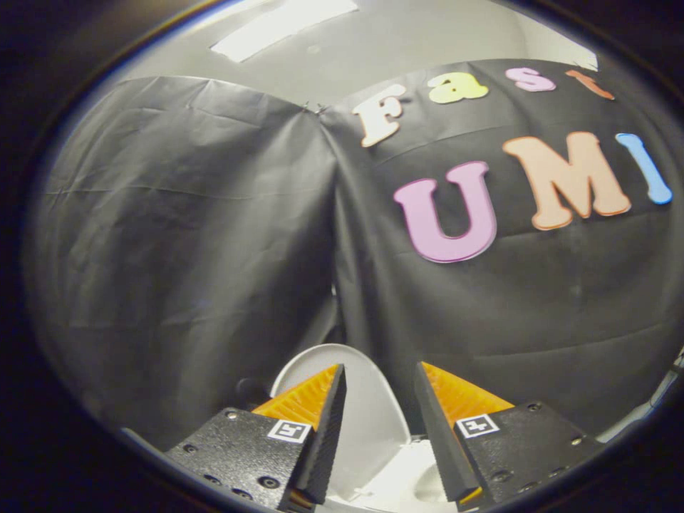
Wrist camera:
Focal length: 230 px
Question: Along the viewing direction, how far away is the spot at pixel (480, 114)?
Answer: ~552 mm

Question: Please tell me the depth of the wrinkled black cloth booth wall at (192, 234) as seen from the camera.
Answer: ~563 mm

Question: the camera and the spot at pixel (359, 348) more than 1000 mm apart?
Answer: no

Question: Please tell me the depth of the spot at pixel (311, 206) as seen from the camera.
Answer: ~806 mm

Question: What's the front-to-back distance from the spot at pixel (514, 227) to the spot at pixel (227, 144), relative to the camera?
Answer: ~210 mm

Question: Next, the distance between the wrinkled black cloth booth wall at (192, 234) and the spot at pixel (486, 127).
Answer: ~1013 mm

Question: How far does the spot at pixel (486, 127) lie from the point of view of this shot?
Answer: ~542 mm

